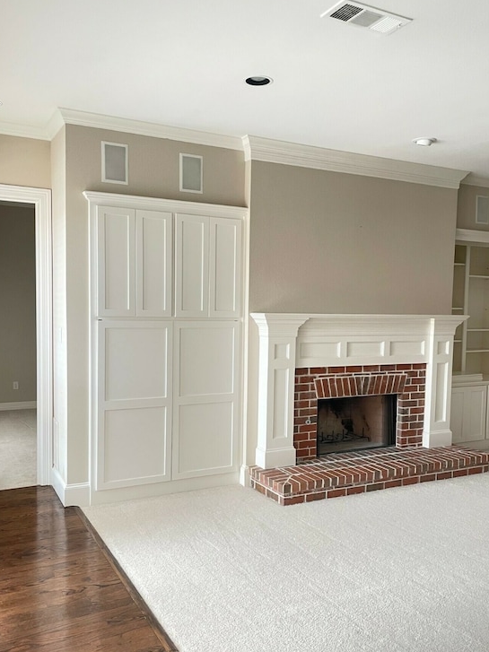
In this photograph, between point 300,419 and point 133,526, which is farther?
point 300,419

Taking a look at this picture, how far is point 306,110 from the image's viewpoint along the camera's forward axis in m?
3.91

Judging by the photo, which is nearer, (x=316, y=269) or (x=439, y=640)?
(x=439, y=640)

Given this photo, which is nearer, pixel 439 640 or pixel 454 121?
pixel 439 640

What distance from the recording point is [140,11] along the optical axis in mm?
2591

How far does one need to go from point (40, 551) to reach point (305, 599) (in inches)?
61.4

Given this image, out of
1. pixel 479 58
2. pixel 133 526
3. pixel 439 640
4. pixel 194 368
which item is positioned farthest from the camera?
pixel 194 368

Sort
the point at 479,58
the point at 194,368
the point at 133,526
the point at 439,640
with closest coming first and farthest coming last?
the point at 439,640
the point at 479,58
the point at 133,526
the point at 194,368

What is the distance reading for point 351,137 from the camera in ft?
14.8

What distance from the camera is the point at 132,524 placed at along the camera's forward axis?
3831 millimetres

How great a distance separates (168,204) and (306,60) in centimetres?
156

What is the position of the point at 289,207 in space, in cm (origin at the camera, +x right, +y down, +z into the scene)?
(36, -94, 478)

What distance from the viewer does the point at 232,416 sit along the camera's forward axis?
4679mm

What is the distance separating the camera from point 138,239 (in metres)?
4.22

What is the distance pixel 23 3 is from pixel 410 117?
2536mm

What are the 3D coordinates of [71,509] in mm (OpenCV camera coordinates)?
(-1195, 1269, 4064)

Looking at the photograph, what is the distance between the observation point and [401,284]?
5.33 m

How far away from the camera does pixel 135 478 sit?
4.31m

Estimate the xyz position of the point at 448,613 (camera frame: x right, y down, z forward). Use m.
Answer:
(0.96, 1.35, 2.78)

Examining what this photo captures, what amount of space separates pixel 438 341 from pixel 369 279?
89 cm

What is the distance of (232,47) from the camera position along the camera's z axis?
295 cm

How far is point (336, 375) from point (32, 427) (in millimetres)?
3658

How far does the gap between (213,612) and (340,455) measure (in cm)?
256
